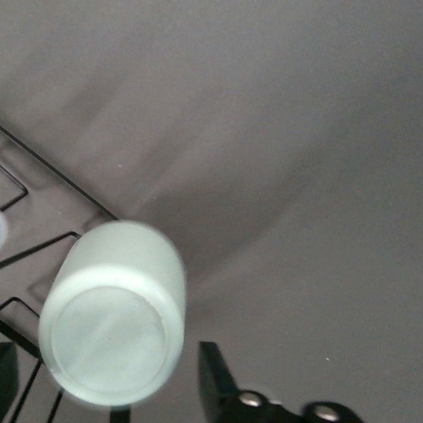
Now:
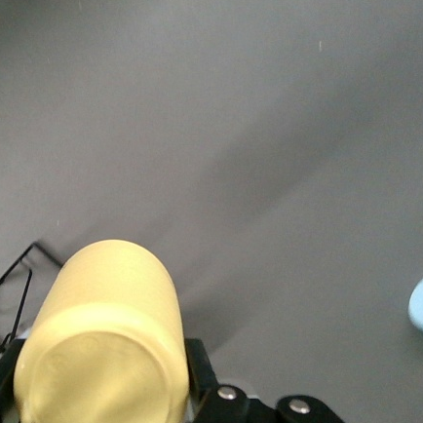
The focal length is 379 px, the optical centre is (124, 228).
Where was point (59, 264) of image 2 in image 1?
out of view
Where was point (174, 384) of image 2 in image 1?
moved
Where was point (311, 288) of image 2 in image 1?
[393, 129]
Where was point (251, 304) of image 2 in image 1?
[298, 163]
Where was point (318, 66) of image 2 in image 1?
out of view
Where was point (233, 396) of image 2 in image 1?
on the gripper
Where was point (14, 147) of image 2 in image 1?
out of view
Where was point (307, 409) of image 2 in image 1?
on the gripper
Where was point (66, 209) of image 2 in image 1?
out of view
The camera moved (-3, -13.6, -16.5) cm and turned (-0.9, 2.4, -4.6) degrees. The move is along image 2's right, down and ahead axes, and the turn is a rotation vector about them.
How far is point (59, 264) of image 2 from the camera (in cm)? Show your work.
Same point in image 1: out of view, so can't triangulate
Depth by eye ≈ 43.8 cm
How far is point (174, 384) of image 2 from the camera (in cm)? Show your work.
Same point in image 1: it moved, so can't triangulate
Depth by eye ≈ 12.6 cm
